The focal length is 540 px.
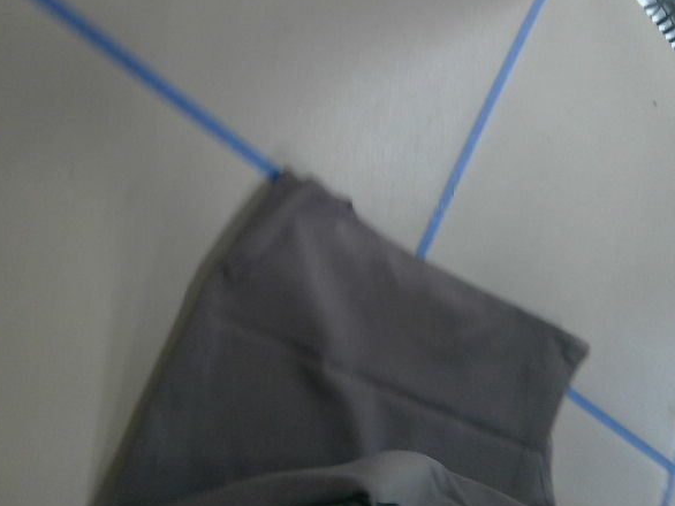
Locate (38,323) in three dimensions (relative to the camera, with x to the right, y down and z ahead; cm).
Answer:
(-16.6, 3.9, 29.7)

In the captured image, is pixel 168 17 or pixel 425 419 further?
pixel 425 419

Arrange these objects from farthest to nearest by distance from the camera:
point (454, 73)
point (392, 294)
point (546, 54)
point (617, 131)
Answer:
point (617, 131) > point (546, 54) > point (454, 73) > point (392, 294)

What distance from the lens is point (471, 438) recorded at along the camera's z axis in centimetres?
43.7

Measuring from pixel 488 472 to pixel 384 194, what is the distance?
245 millimetres

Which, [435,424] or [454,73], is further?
[454,73]

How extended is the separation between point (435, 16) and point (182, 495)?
403 mm

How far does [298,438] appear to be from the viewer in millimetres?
367

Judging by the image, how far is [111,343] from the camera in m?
0.314

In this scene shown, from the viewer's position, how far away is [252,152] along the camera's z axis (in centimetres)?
36.0

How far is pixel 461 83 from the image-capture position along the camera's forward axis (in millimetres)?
451

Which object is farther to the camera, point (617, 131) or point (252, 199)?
point (617, 131)

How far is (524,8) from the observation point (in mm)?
491

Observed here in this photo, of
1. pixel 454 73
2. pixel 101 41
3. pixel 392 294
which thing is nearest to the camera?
pixel 101 41

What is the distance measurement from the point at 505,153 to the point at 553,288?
13.1 cm

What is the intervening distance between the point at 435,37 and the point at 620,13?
0.840ft

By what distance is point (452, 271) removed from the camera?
43.6 cm

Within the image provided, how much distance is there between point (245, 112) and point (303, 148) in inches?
1.85

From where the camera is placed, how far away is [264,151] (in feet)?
1.192

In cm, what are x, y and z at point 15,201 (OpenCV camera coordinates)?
(-17.8, -2.8, 29.5)

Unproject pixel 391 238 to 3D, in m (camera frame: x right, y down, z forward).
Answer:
(0.041, -0.011, 0.410)

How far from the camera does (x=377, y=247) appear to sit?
0.404 m

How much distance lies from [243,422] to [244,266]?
102mm
